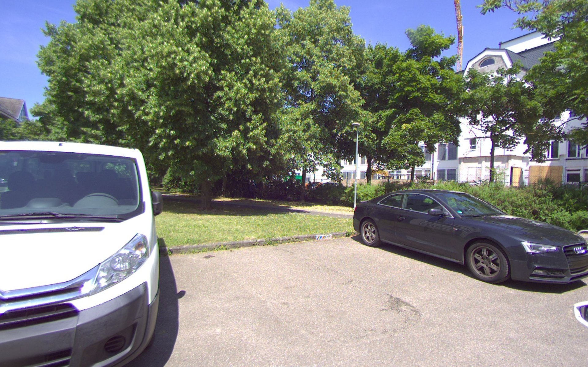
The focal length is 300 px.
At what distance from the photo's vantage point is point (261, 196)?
23556 mm

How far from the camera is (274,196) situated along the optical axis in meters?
23.8

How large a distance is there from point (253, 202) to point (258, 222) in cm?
875

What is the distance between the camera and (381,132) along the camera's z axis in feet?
62.3

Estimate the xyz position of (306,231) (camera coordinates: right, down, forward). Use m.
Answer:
(0.28, 1.18, 8.10)

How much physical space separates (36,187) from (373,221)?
600cm

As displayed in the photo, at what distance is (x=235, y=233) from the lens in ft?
24.7

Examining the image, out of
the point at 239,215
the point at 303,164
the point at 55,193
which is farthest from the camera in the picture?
the point at 303,164

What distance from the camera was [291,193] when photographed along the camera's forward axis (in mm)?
22228

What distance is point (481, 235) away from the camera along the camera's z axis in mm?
4873

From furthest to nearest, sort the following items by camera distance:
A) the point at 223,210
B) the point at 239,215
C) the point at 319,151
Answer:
the point at 319,151 → the point at 223,210 → the point at 239,215

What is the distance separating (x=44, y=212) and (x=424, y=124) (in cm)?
1618

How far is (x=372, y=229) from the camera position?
710 centimetres

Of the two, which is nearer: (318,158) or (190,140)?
(190,140)

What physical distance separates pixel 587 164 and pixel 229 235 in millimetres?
46148

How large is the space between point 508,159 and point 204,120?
141 ft

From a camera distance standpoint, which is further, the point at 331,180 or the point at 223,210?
the point at 331,180

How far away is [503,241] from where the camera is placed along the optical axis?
452 cm

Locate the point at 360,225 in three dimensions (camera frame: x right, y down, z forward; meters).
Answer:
(1.57, 0.93, 7.37)

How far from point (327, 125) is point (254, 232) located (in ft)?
47.0

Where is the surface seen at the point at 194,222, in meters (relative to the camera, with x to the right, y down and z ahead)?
(-3.11, 1.10, 9.24)

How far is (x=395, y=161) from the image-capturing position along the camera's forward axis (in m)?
15.8

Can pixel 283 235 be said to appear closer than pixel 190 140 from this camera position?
Yes
